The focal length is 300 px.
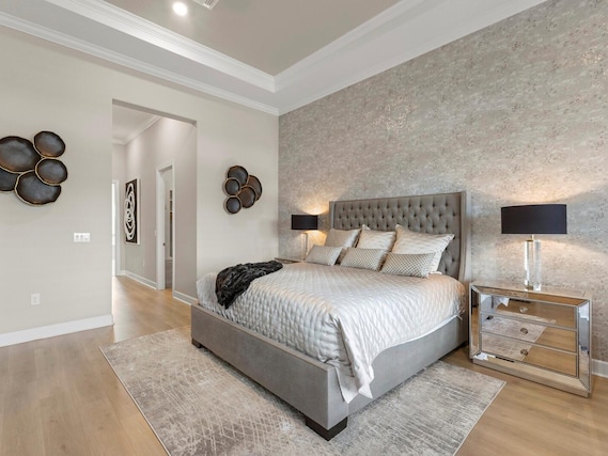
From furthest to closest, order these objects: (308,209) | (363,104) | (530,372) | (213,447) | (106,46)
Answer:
(308,209)
(363,104)
(106,46)
(530,372)
(213,447)

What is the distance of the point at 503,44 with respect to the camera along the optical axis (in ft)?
9.46

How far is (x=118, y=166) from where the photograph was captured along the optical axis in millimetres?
6692

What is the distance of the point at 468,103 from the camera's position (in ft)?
10.2

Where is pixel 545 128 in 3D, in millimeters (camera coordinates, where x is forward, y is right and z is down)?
(2690, 2071, -855)

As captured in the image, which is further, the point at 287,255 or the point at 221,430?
the point at 287,255

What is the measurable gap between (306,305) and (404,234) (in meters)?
1.77

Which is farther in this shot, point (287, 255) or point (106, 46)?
point (287, 255)

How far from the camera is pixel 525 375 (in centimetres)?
237

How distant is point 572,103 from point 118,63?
451 cm

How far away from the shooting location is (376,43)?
10.9ft

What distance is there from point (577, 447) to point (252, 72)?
4.66 meters

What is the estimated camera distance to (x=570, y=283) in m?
2.59

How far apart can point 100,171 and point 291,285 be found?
2790 mm

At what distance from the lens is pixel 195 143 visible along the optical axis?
4312 mm

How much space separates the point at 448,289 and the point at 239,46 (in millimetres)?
3494

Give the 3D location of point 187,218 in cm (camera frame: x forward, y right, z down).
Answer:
(451, -179, -15)

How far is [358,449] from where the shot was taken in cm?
159

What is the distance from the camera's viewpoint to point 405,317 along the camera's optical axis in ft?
6.87

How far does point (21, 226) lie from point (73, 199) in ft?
1.72

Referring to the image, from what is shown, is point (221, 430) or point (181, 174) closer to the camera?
point (221, 430)

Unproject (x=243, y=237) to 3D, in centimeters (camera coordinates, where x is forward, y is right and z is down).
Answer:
(477, -99, 16)

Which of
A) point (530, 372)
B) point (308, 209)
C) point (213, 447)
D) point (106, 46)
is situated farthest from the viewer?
point (308, 209)
